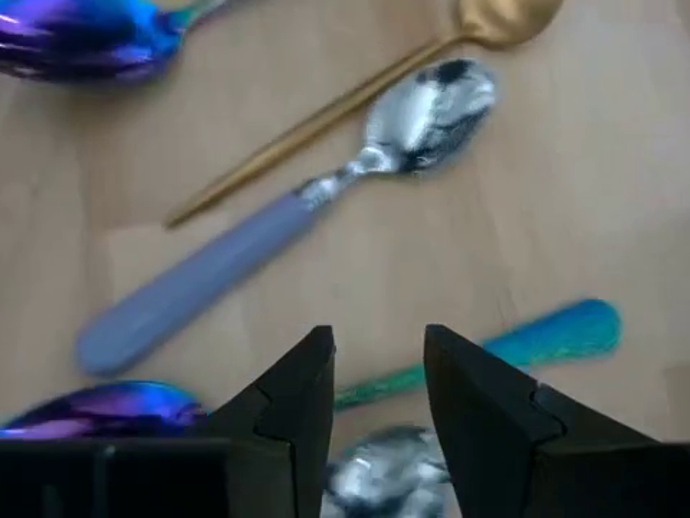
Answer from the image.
Operator: Range to the point at 357,295, in centimetres? Reply in plain English.
Robot: Depth: 16.4 cm.
Operator: Work out how far the gold spoon near 374,94 is from the camera's viewpoint. [centimetres] Reply in plain English.
Robot: About 18.1 cm.
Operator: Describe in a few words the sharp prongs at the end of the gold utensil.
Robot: No prongs; it has a rounded bowl
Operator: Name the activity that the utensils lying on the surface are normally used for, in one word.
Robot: Eating
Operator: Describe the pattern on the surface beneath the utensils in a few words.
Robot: Pale, faint wood grain
Operator: I need to know: is the lavender-handled spoon near 288,216 nearer the camera than the point at 555,428 is? True or false?
Robot: False.
